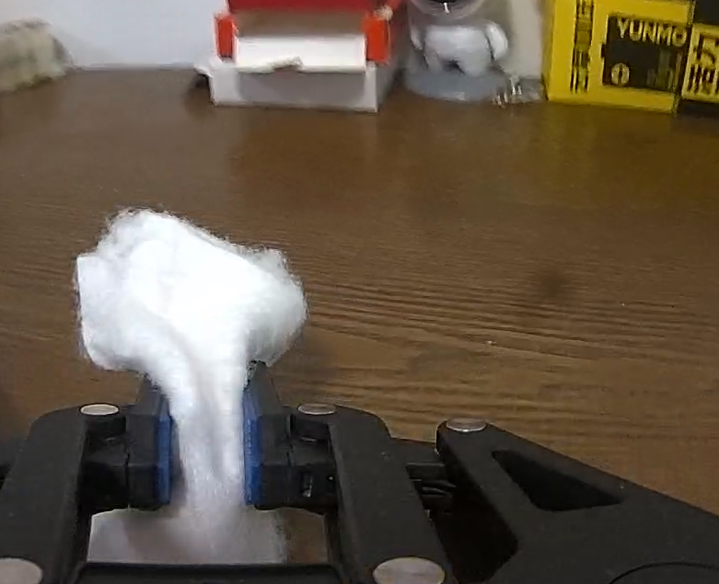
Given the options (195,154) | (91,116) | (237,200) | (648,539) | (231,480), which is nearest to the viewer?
(648,539)

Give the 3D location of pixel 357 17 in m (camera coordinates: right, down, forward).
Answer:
(0.004, -0.175, 0.417)

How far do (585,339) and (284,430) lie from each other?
0.17m

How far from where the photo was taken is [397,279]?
279 mm

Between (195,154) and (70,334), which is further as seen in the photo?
(195,154)

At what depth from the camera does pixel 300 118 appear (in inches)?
17.01

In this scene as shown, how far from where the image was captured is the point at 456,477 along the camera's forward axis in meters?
0.09

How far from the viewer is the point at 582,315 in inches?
10.07

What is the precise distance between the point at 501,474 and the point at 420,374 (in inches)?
5.82

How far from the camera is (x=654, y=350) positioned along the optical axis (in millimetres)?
237

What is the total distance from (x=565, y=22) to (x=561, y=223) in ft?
0.61

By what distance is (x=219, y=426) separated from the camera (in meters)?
0.12

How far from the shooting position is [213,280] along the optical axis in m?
0.14

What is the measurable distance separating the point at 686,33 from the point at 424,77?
0.19m

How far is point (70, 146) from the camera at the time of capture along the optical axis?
401 millimetres

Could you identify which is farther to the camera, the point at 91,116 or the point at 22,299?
the point at 91,116

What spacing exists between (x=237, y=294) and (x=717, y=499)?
155mm

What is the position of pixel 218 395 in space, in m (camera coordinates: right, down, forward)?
(-0.024, 0.019, 0.119)

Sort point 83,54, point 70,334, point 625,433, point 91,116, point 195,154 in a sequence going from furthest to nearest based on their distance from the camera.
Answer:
point 83,54 → point 91,116 → point 195,154 → point 70,334 → point 625,433

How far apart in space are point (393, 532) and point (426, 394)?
0.15m

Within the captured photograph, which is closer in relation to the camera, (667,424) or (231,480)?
(231,480)

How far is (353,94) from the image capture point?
435 mm

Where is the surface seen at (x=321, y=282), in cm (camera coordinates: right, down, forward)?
(-1.5, -0.4, 27.6)
